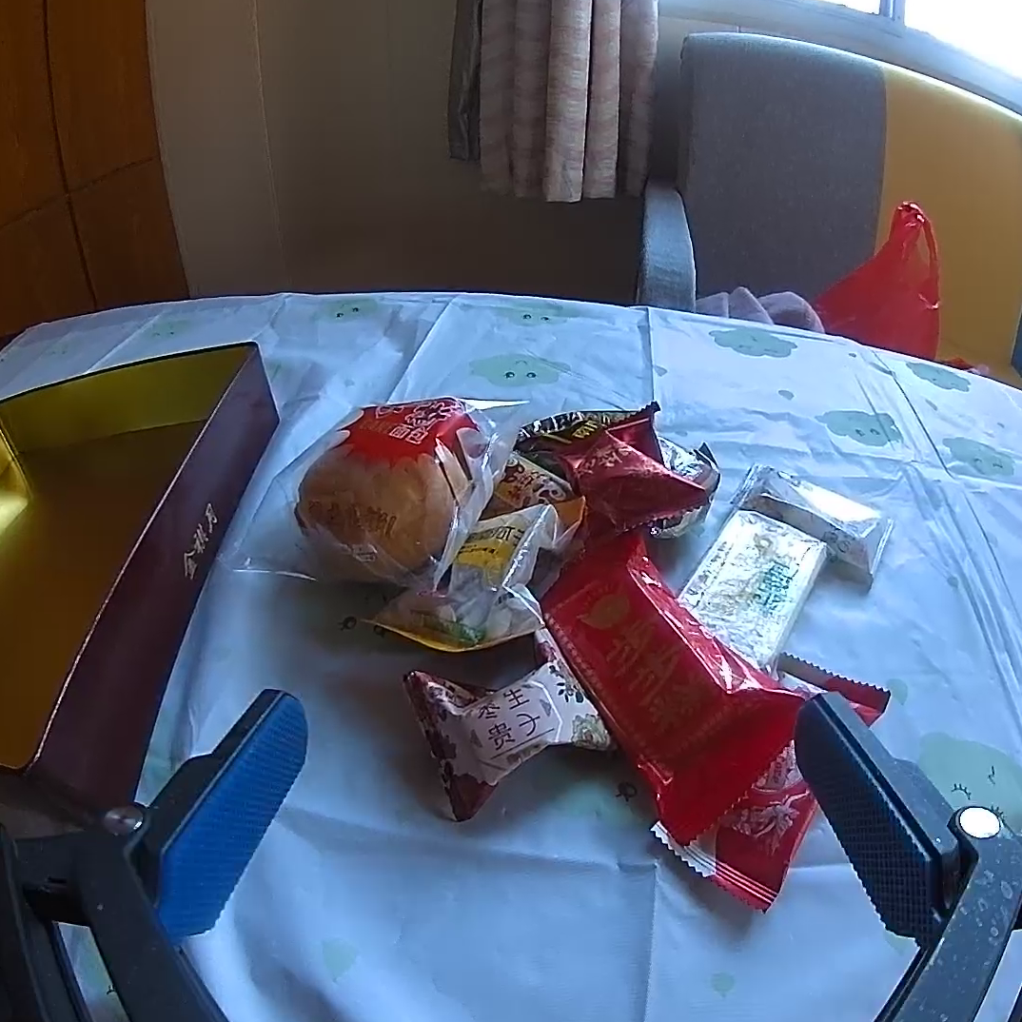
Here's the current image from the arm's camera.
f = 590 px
Next, the distance between the cloud-print tablecloth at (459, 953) and the red plastic bag at (887, 287). [centimeters] Just the number. Answer: 77.8
Say which is nearer to the lens: the red plastic bag or the bagged bun. Answer: bagged bun
The bagged bun less wide than 4.2 centimeters? Answer: No
When you look at this photo, can you tell me which of the two, the cloud-print tablecloth or the long red packet, is positioned farther away from the camera that took it? Answer: long red packet
Can you tell how far the table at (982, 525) is from the camera? [centimeters] Just the number. Answer: 29.0
